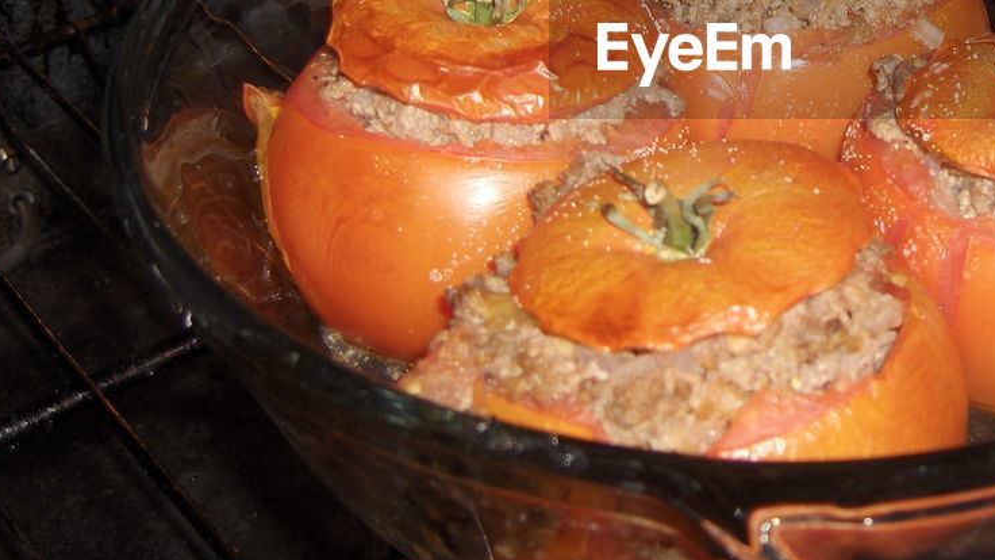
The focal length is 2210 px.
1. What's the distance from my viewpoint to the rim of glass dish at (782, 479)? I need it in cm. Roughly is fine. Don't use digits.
thirty-three centimetres
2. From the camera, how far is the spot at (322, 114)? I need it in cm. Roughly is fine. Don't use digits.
forty-three centimetres
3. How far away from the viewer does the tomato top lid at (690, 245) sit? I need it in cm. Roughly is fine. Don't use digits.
thirty-eight centimetres
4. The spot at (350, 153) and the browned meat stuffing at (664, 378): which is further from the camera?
the spot at (350, 153)
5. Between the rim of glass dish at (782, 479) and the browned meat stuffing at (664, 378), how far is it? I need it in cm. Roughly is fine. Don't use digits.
four centimetres
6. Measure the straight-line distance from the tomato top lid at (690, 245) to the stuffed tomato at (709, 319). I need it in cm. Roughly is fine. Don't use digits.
two centimetres
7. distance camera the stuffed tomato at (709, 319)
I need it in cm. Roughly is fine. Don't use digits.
thirty-six centimetres
